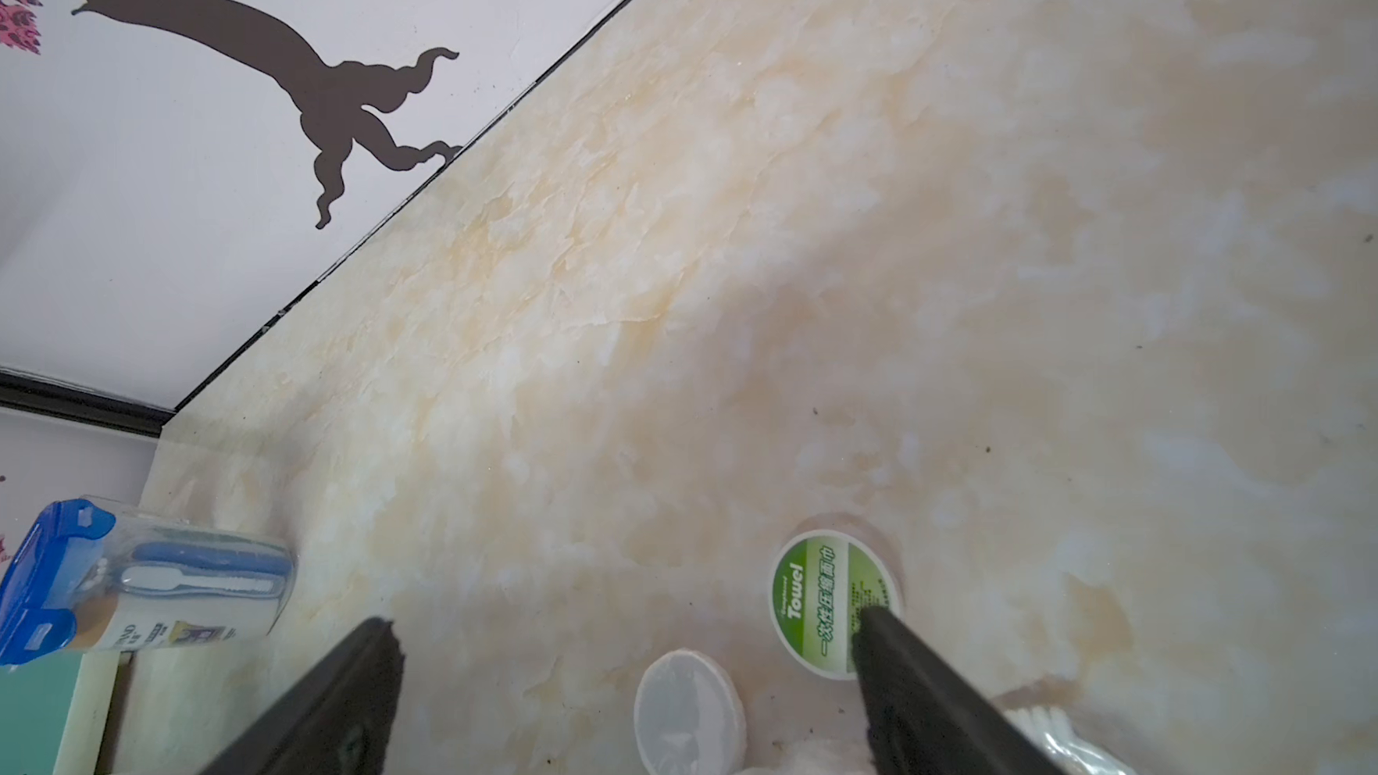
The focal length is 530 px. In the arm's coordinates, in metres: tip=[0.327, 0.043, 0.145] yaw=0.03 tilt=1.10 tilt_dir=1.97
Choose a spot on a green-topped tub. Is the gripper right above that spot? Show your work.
Green-topped tub: pixel (837, 603)
Going straight down, the gripper lands at: (844, 657)
Gap right in the picture ≈ 0.002 m
Gap up in the picture ≈ 0.017 m
Picture right, in the arm's axes = (cos(yaw), sin(yaw)) = (cos(0.03), sin(0.03)) = (1.000, 0.030)
Picture up, in the arm's axes = (-sin(yaw), cos(yaw)) = (-0.030, 1.000)
Move = gap right × picture right + gap up × picture up = 0.002 × (1.000, 0.030) + 0.017 × (-0.030, 1.000) = (0.001, 0.017) m
Target = tip + move = (0.327, 0.043) + (0.001, 0.017) = (0.328, 0.060) m
Length of the move = √(0.001² + 0.017²) = 0.017 m
Lined up (within 0.02 m)? 0.017 < 0.02, so yes
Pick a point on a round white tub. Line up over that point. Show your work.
Round white tub: pixel (688, 723)
Going straight down, the gripper lands at: (844, 657)
Gap right in the picture ≈ -0.062 m
Gap up in the picture ≈ -0.021 m
Picture right, in the arm's axes = (cos(yaw), sin(yaw)) = (cos(0.03), sin(0.03)) = (1.000, 0.030)
Picture up, in the arm's axes = (-sin(yaw), cos(yaw)) = (-0.030, 1.000)
Move = gap right × picture right + gap up × picture up = -0.062 × (1.000, 0.030) + (-0.021) × (-0.030, 1.000) = (-0.061, -0.023) m
Target = tip + move = (0.327, 0.043) + (-0.061, -0.023) = (0.266, 0.020) m
Length of the move = √((-0.061)² + (-0.023)²) = 0.065 m
Already lined up (within 0.02 m)? 0.065 ≥ 0.02, so no
